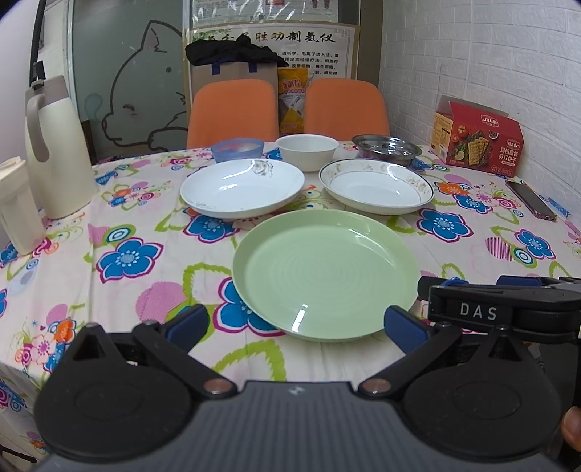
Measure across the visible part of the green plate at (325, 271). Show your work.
Actual size ≈ 17.0 cm
Edge pixels: (232, 275), (420, 275)
Size in the image = 420 - 232 = 188 px
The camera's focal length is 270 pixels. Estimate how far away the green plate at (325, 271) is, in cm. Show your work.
Depth = focal length · actual size / size in the image = 270 · 17.0 / 188 = 24.4 cm
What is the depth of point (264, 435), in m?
0.043
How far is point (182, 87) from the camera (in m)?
1.219
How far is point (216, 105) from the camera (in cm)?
88.9
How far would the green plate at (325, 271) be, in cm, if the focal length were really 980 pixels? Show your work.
Depth = focal length · actual size / size in the image = 980 · 17.0 / 188 = 88.6 cm
